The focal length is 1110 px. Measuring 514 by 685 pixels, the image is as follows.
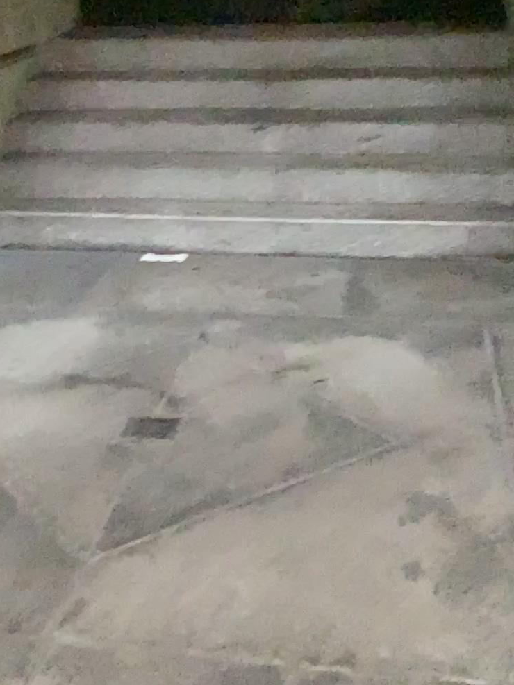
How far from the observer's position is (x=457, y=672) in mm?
2179

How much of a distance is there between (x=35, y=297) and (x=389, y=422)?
165 cm

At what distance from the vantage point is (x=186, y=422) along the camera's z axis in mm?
3230

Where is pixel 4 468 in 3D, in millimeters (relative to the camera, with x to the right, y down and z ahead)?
(-678, 339, 2952)

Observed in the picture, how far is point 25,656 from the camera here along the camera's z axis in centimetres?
221

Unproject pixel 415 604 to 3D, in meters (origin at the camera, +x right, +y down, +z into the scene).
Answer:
(0.33, 0.55, 2.39)

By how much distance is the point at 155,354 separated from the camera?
3719 mm

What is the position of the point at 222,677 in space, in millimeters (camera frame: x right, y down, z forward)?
(-67, 641, 2163)

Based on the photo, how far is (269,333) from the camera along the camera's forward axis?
3883 millimetres

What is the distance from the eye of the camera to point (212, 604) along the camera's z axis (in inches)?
93.8

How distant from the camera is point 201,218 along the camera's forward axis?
4873 mm

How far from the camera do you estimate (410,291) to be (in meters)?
4.29

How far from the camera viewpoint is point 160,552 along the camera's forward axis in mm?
2575
